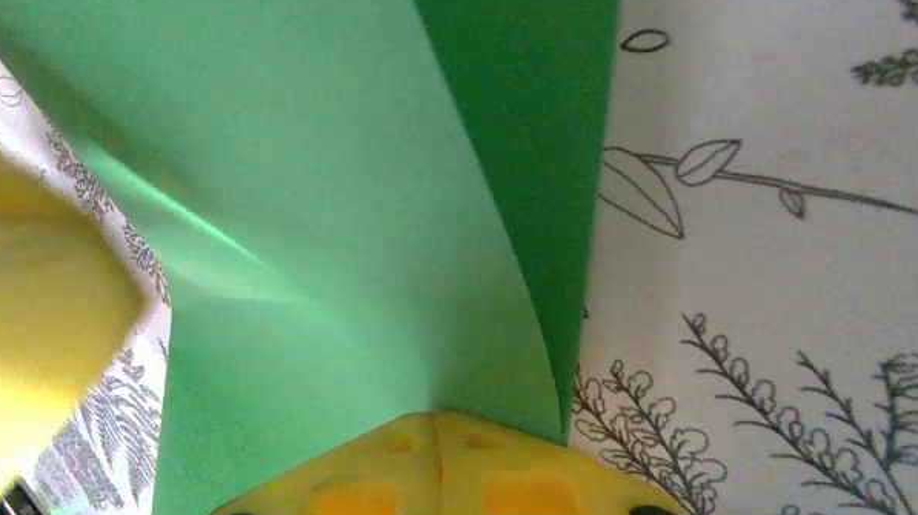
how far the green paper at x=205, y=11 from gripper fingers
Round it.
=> Roughly 7 centimetres
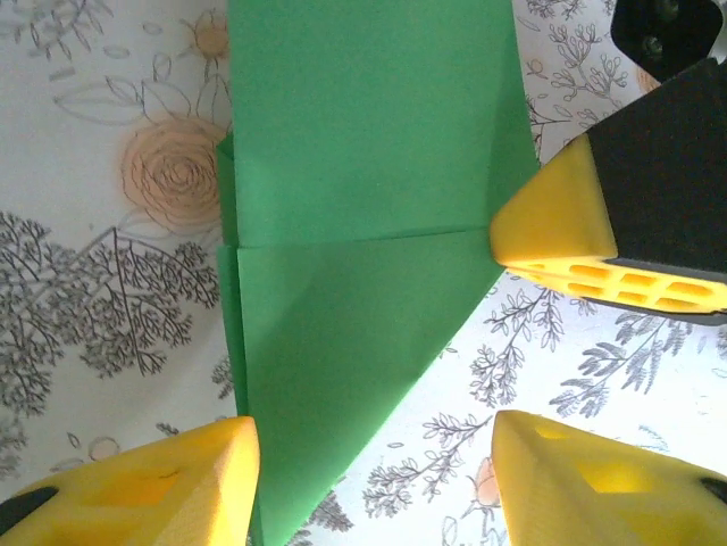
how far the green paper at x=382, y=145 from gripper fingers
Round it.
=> Roughly 9 centimetres
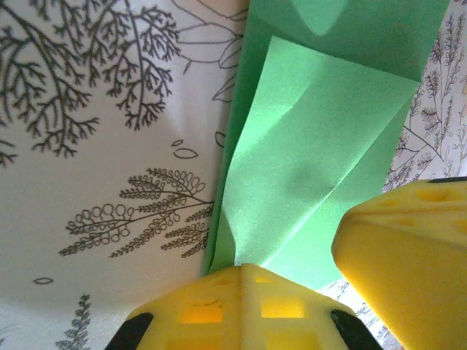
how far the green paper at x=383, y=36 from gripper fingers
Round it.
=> Roughly 10 centimetres
